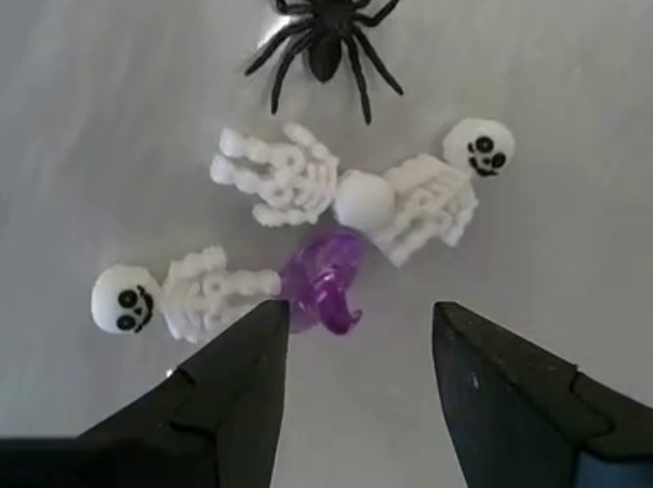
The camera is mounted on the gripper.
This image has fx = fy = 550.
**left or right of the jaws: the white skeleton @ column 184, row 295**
left

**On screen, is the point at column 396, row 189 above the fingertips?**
yes

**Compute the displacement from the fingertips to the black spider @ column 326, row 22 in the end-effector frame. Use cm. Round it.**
left: 1 centimetre, up: 6 centimetres, forward: 1 centimetre

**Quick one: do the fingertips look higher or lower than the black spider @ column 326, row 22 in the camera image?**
lower

